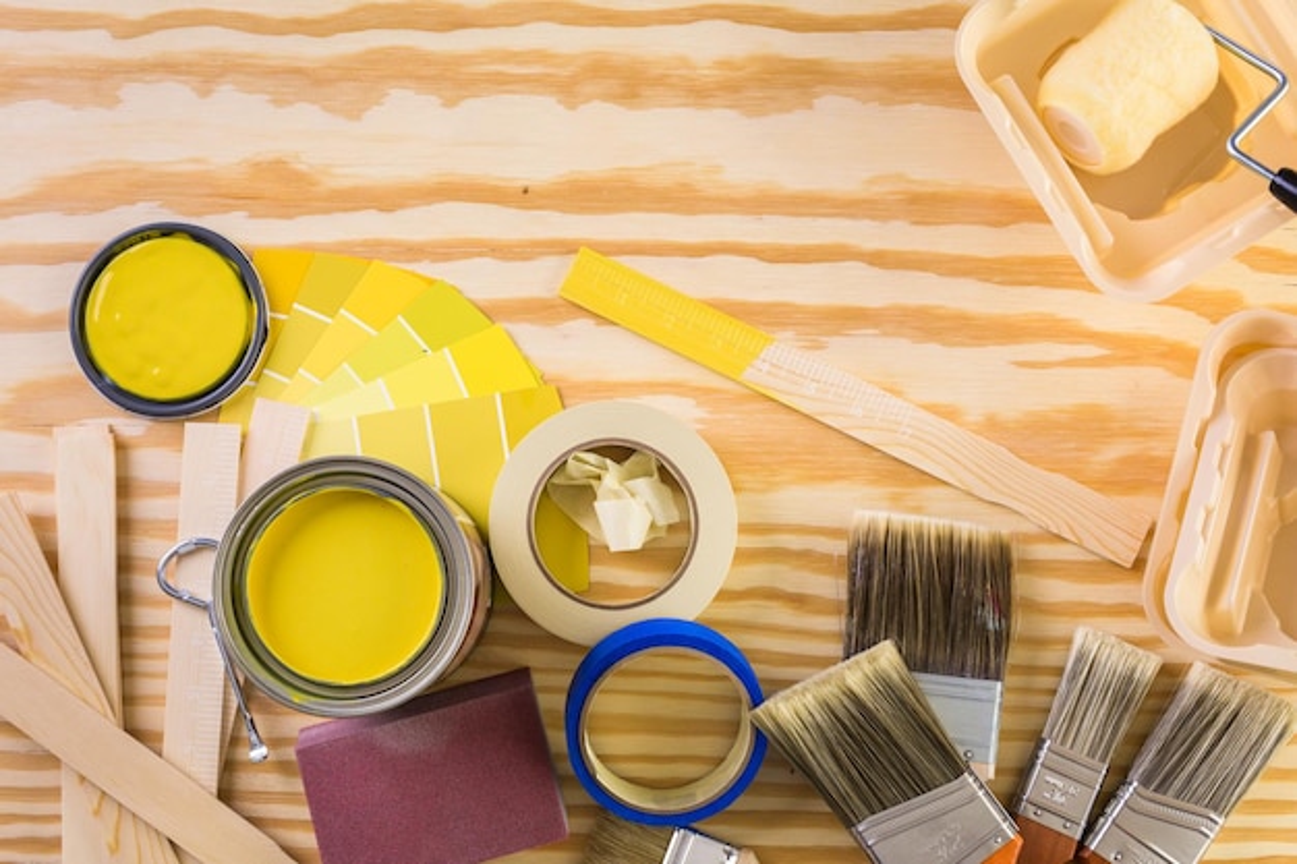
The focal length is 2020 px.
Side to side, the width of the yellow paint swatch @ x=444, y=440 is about 6.0 cm.
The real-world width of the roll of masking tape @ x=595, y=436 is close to 11.2 cm.
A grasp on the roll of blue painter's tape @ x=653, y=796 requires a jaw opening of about 9.1 cm.
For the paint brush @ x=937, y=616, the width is 8.3 cm.
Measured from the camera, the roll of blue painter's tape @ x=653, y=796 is 92.2 cm away.
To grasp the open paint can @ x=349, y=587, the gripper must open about 10.9 cm.
